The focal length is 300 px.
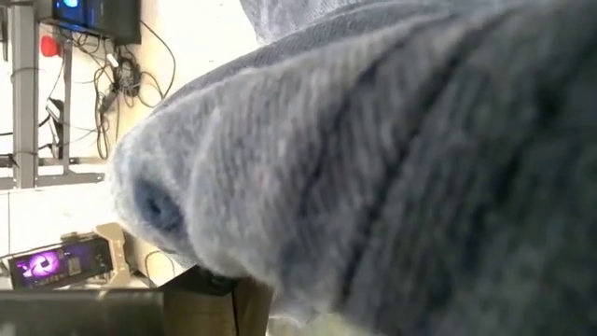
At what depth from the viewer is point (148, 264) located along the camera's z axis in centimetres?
206.7

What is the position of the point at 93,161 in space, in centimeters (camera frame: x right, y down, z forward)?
(-168.9, -8.5, 243.7)

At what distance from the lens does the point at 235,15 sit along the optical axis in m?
1.527

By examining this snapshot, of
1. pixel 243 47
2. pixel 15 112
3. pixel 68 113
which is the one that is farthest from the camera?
pixel 68 113

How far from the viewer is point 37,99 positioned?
191.8cm

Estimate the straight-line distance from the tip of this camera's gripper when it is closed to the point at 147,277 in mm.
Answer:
2360

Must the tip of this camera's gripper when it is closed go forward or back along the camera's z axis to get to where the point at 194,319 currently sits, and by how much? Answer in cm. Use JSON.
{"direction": "back", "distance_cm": 6.6}

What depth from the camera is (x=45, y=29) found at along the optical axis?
1.995m

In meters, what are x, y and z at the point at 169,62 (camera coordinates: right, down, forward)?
(-0.812, -0.674, 1.849)

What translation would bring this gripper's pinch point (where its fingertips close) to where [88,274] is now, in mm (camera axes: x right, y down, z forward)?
(-1404, 657, 1846)

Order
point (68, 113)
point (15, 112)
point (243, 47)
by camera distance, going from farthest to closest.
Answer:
point (68, 113) > point (15, 112) > point (243, 47)

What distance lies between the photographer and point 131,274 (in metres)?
2.180

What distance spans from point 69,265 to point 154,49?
147.3 cm

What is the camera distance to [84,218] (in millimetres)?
2618

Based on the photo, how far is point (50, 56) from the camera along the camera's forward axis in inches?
81.62

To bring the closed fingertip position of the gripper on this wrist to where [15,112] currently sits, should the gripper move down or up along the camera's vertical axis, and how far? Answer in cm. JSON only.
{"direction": "up", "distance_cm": 38.4}

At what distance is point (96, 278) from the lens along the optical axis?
2.047m

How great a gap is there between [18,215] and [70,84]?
2.496 meters

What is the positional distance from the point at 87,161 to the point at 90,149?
106 millimetres

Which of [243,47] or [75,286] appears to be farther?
[75,286]

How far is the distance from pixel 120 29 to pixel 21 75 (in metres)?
0.638

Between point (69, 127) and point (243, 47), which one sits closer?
point (243, 47)

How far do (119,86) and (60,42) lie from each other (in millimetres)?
470

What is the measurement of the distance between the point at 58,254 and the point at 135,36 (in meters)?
1.478

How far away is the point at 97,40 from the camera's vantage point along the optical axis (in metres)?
2.022

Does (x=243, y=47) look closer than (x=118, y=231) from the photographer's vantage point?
Yes

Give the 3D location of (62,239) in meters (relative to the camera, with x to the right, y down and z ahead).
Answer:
(-1.800, 0.511, 2.247)
